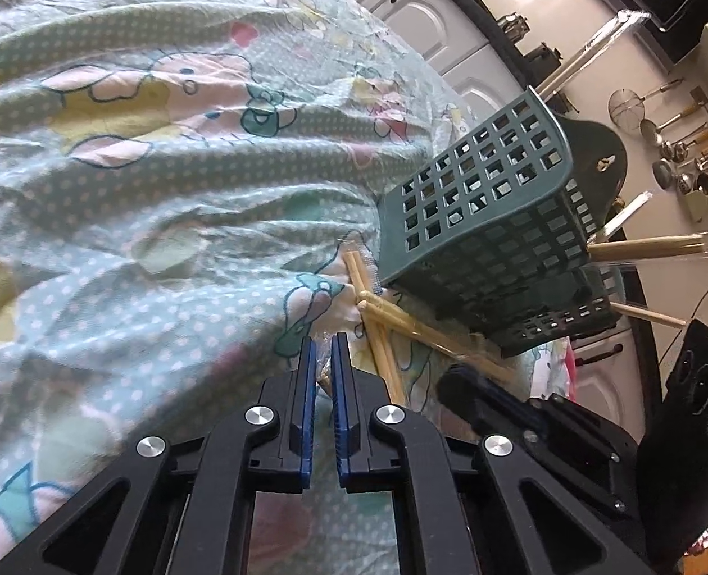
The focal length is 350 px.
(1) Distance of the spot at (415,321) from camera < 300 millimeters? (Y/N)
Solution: Y.
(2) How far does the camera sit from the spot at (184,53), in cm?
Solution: Looks like 13.8 centimeters.
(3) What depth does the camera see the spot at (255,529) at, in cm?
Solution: Somewhere near 9.5 centimeters.
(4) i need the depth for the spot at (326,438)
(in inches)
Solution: Its depth is about 5.1 inches.
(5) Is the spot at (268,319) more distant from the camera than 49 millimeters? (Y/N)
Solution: Y.
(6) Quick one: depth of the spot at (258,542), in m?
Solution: Maybe 0.093 meters.
